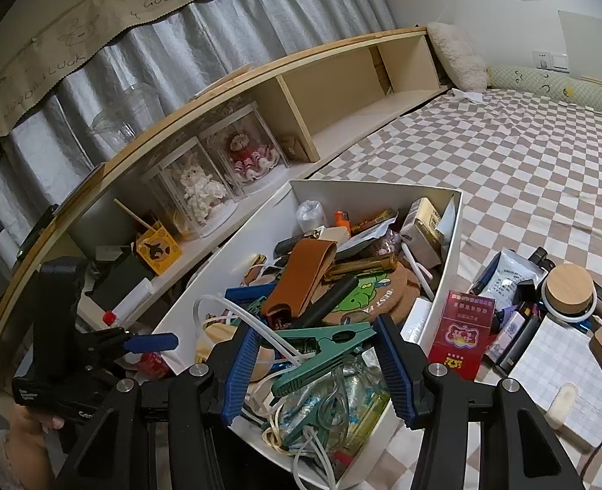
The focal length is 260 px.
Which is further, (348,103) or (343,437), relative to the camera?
(348,103)

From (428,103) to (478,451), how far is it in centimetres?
103.4

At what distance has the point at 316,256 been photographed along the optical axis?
0.281 m

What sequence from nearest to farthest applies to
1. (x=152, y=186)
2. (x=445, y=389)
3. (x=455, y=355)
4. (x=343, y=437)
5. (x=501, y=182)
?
(x=445, y=389)
(x=343, y=437)
(x=455, y=355)
(x=501, y=182)
(x=152, y=186)

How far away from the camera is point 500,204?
1.176 feet

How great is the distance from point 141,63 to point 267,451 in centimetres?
92.4

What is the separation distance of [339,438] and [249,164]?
0.644 meters

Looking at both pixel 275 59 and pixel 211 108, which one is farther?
pixel 275 59

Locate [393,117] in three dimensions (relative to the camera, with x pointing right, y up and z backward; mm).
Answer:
(294, 417, -743)

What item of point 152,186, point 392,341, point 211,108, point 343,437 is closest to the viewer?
point 392,341

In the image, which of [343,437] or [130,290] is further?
[130,290]

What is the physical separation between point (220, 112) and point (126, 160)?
0.261 metres

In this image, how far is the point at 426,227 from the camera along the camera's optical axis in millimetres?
243

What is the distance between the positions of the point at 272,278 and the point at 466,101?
0.908 meters

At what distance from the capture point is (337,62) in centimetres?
83.8

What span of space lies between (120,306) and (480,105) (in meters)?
1.210

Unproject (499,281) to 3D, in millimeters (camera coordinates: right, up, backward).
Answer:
(237, -42, -246)

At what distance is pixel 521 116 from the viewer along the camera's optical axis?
0.525 meters

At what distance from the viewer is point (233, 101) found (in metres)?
0.557

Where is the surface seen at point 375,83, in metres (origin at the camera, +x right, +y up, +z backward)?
(0.313, 0.716, -0.963)

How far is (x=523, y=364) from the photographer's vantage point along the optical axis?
169 millimetres

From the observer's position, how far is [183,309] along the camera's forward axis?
0.964 ft

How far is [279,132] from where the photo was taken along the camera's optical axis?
0.653 m
